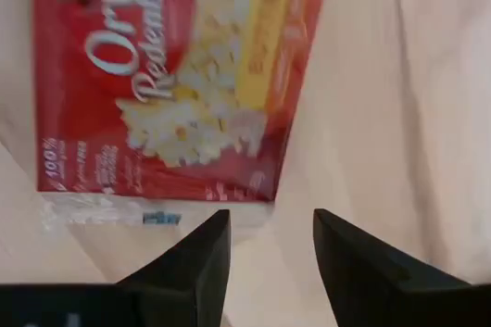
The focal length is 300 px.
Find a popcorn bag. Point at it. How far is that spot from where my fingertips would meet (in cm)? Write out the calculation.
Where the fingertips would meet: pixel (277, 219), depth ≈ 10.9 cm
Popcorn bag: pixel (169, 74), depth ≈ 10.8 cm
Ahead = object depth − fingertip depth = 10.8 − 10.9 = -0.1 cm
Right of the fingertips ≈ -3.9 cm
Down from the fingertips ≈ -5.2 cm
Distance = √(ahead² + right² + down²) = √((-0.1)² + (-3.9)² + (-5.2)²) = 6.5 cm
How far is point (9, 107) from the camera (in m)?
0.118
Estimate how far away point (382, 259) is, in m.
0.067
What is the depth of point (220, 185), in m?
0.127
